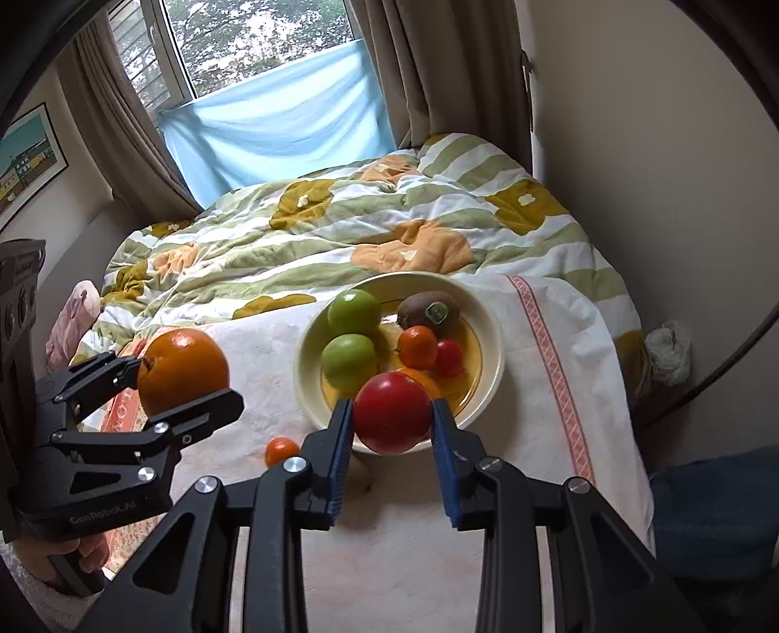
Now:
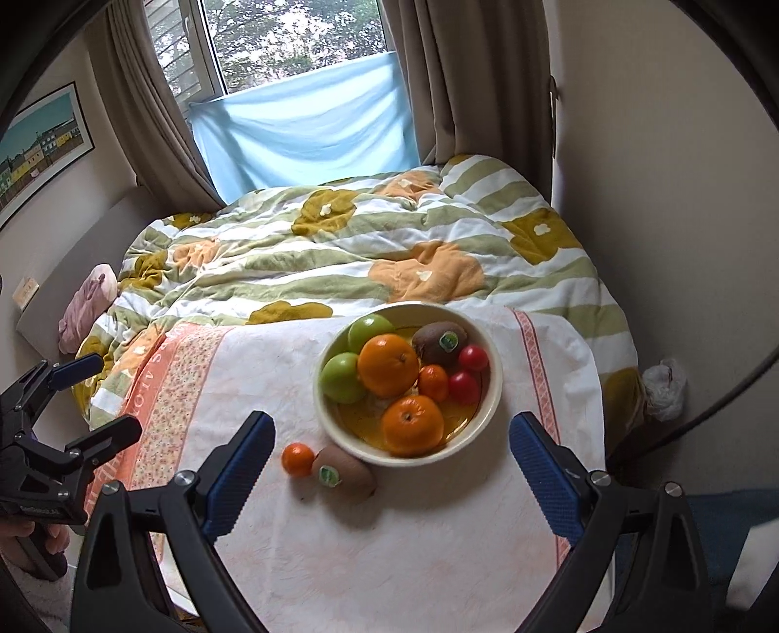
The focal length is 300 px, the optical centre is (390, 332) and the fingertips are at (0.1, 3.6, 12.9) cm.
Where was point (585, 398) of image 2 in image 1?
[598, 358]
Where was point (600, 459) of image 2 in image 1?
[625, 423]
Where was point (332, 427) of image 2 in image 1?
[318, 417]
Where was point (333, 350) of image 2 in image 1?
[313, 333]
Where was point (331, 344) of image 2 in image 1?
[310, 327]
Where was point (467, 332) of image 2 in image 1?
[458, 299]
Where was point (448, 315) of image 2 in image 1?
[435, 282]
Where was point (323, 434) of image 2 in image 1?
[309, 426]
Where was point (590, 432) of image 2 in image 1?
[609, 394]
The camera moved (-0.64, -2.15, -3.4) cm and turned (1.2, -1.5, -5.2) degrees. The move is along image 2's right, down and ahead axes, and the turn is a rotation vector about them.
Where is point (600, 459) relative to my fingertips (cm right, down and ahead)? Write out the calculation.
Match in image 1: (625, 423)
Lens distortion: noticeable, but triangulation still works here
Corrected for the turn = (625, 423) rotated by (-1.2, 1.5, 5.2) degrees = (630, 454)
Shift in x = 630 - 600 = 30 px
Pixels from centre = 630 - 390 = 240 px
Depth = (focal length * move right - pixels from centre * move ahead) / shift = (300 * (-0.64) - 240 * (-3.4)) / 30 = (-192 - (-816)) / 30 = 624 / 30 = 20.8 cm
Right of the camera ~ 19.5 cm
Down from the camera ~ 11.8 cm
From the fingertips = (right, down, depth) - fingertips = (19.5, 11.8, 20.8) - (0.1, 3.6, 12.9) = (19.4, 8.2, 7.9) cm
Would the fingertips close on that exact spot? no
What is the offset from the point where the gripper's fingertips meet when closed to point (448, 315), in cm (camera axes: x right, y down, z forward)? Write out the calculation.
Match in image 1: (435, 282)
Lens distortion: small
Corrected for the turn = (435, 282) rotated by (-1.2, 1.5, 5.2) degrees = (447, 293)
Shift in y = 293 - 315 = -22 px
Pixels from centre = 293 - 332 = -39 px
Depth = (focal length * move down - pixels from centre * move ahead) / shift = (300 * (-2.15) - (-39) * (-3.4)) / (-22) = (-645 - 132.6) / (-22) = -777.6 / (-22) = 35.3 cm
Right of the camera ~ 7.0 cm
Down from the camera ~ -2.1 cm
From the fingertips = (right, down, depth) - fingertips = (7.0, -2.1, 35.3) - (0.1, 3.6, 12.9) = (6.9, -5.7, 22.4) cm
Would the fingertips close on that exact spot? no
